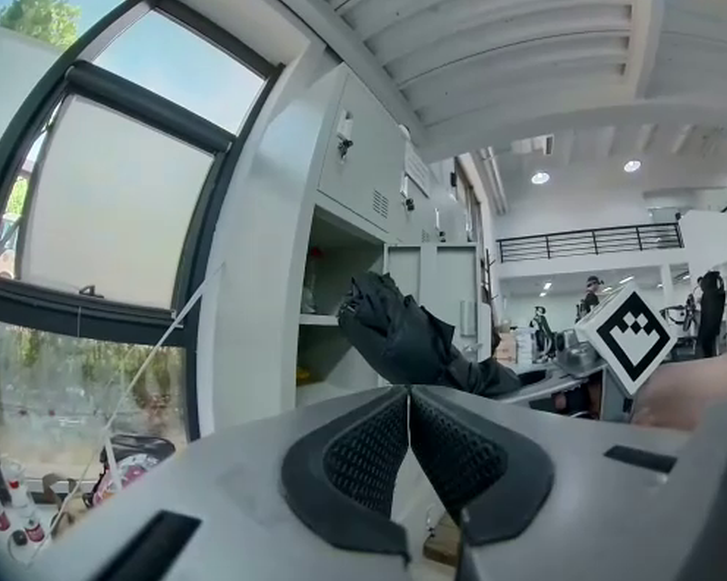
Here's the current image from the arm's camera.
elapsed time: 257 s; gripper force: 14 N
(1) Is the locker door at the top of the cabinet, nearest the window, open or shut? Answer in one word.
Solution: Shut
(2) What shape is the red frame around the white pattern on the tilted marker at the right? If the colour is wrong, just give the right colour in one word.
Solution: Black
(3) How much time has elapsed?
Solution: 257 s
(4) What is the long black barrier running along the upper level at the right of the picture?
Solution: It is a metal railing.
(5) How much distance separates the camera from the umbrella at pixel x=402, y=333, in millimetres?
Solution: 194
